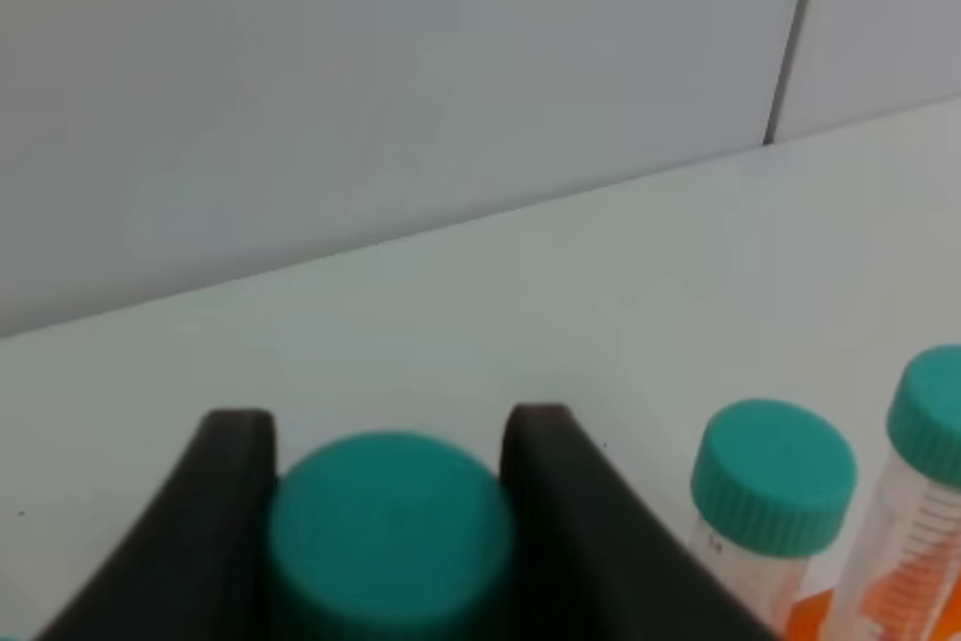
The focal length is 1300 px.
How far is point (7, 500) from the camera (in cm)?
32.0
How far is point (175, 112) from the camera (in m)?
0.362
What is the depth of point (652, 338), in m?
0.381
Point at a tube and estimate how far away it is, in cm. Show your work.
Position in the image: (388, 575)
Opposite edges: (269, 561), (512, 561)
Apparent span = 512 - 269 = 243 px
Actual span ≈ 1.9 cm
Depth = focal length · actual span / apparent span = 1300 · 1.9 / 243 = 10.2 cm
